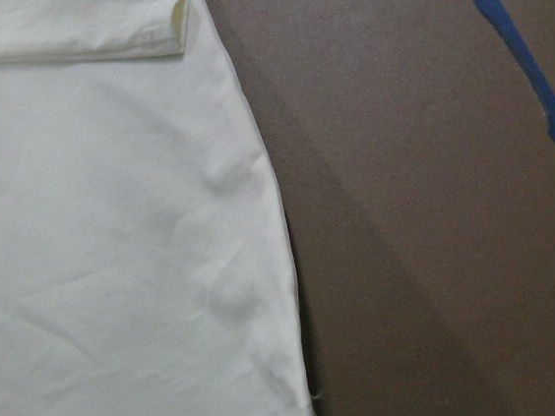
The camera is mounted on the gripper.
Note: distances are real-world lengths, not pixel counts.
The distance separating the point at (485, 177) and the point at (141, 293) is roughly 7 in.
The depth of the point at (398, 127) is 8 in.
The straight-line distance between the point at (398, 127) and the point at (491, 191) is 2 in.
The distance from the camera to the point at (54, 28) exceeds that to the point at (310, 171) by 2 in.
From the lens, the point at (57, 108) is about 10 in away.
Between the point at (310, 171) and the point at (57, 108), the distance is 6 in.
The estimated depth of the point at (141, 293) from the camera is 9 in.
The picture puts the point at (485, 177) at a depth of 8 in.
